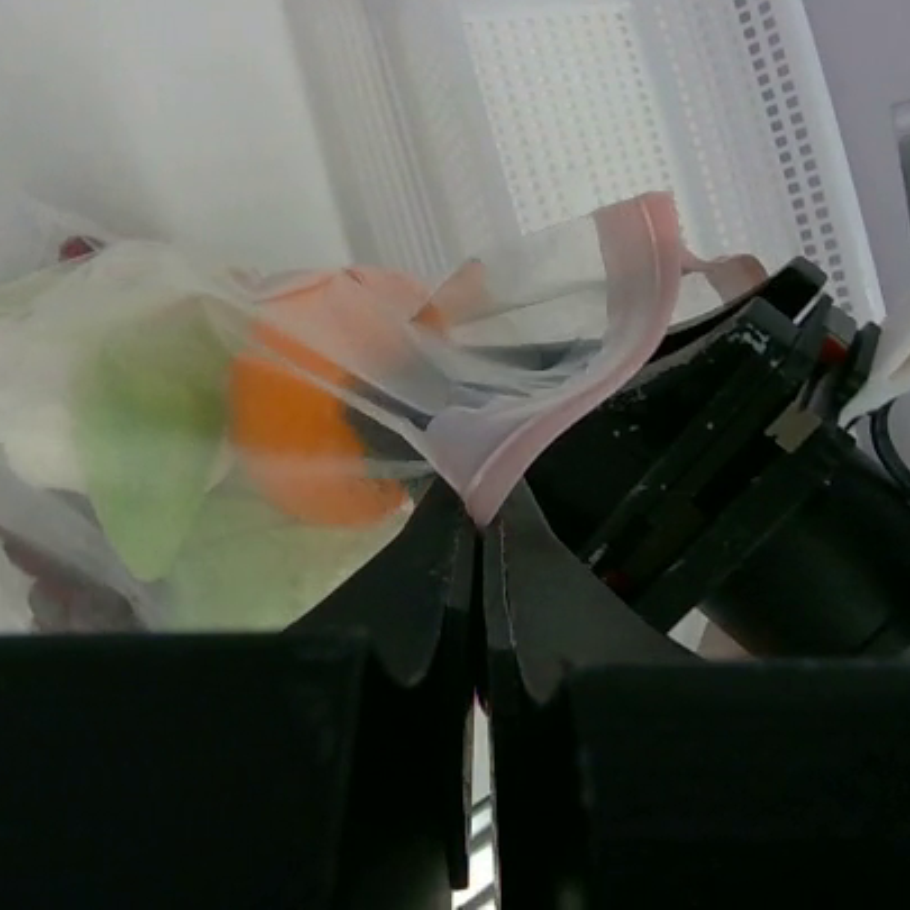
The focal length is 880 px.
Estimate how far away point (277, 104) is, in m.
0.482
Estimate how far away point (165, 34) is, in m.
0.454
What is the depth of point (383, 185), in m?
0.508
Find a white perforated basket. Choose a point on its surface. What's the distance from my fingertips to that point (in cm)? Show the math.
Where the fingertips would meet: at (479, 485), depth: about 14.9 cm
White perforated basket: at (610, 39), depth: about 60.4 cm
Forward = object depth - fingertip depth = 60.4 - 14.9 = 45.5 cm
Right of the fingertips: about 9.3 cm
Down from the fingertips: about -24.9 cm
Straight-line distance = sqrt(forward^2 + right^2 + down^2) = sqrt(45.5^2 + 9.3^2 + (-24.9)^2) = 52.7 cm
